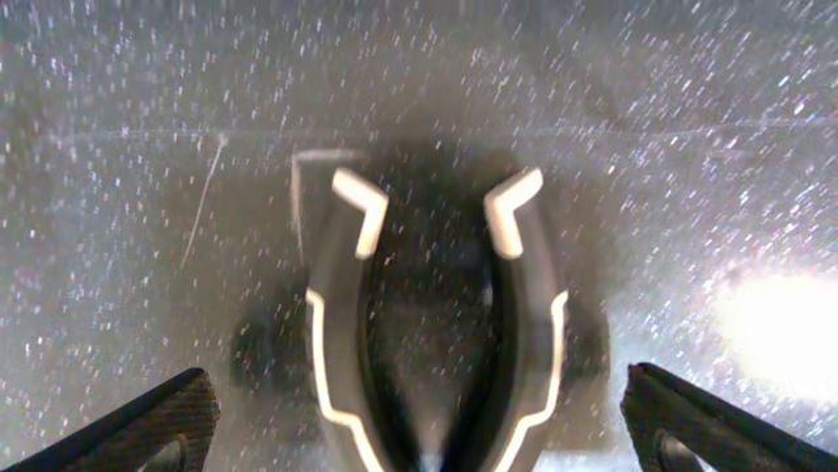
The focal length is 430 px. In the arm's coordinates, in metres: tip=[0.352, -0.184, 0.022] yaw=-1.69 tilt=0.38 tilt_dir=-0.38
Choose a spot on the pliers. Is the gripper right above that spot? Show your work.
Pliers: pixel (343, 328)
Going straight down, the gripper lands at: (410, 376)
Error right in the picture ≈ -0.014 m
Error up in the picture ≈ 0.017 m
Picture right, in the arm's axes = (cos(yaw), sin(yaw)) = (cos(-1.69), sin(-1.69)) = (-0.119, -0.993)
Picture up, in the arm's axes = (-sin(yaw), cos(yaw)) = (0.993, -0.119)
Move = error right × picture right + error up × picture up = -0.014 × (-0.119, -0.993) + 0.017 × (0.993, -0.119) = (0.019, 0.012) m
New position = tip + move = (0.352, -0.184) + (0.019, 0.012) = (0.371, -0.172) m
Distance to move = √(0.019² + 0.012²) = 0.022 m
Lined up (within 0.02 m)? 0.022 ≥ 0.02, so no
